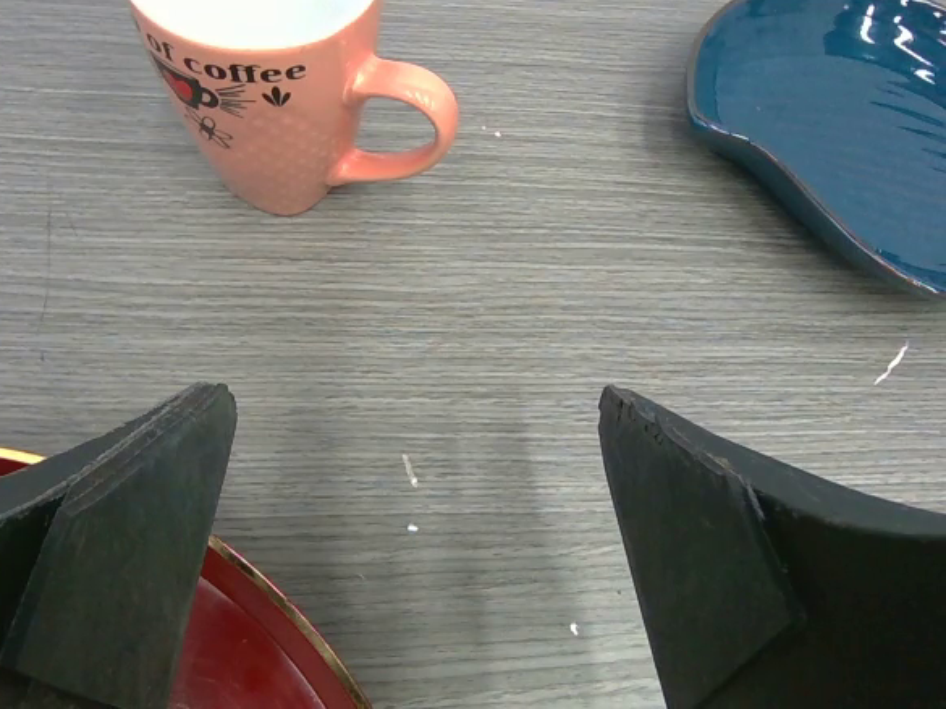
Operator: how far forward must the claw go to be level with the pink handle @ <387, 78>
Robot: 0.086 m
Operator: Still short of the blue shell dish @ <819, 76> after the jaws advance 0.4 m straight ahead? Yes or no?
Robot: No
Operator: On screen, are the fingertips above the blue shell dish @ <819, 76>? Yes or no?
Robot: No
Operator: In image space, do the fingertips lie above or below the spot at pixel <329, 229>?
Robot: Below
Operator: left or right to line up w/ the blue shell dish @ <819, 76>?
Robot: Right
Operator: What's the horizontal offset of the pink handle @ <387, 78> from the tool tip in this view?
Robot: 0.008 m left
